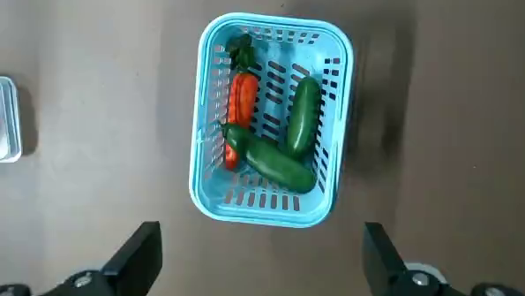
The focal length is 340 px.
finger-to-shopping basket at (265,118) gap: 44.4 centimetres
